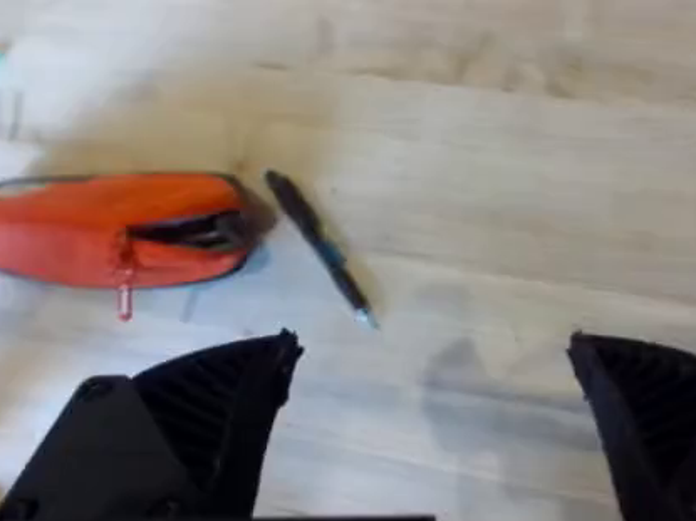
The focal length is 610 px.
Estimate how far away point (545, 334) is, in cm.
44.1
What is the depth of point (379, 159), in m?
0.469
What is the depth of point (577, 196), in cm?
44.6
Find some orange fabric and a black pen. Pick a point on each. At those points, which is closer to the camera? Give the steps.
Orange fabric: at (39, 232), depth ~ 40.4 cm
Black pen: at (296, 206), depth ~ 46.5 cm
Comparison: 40.4 < 46.5
Closer to the camera: orange fabric
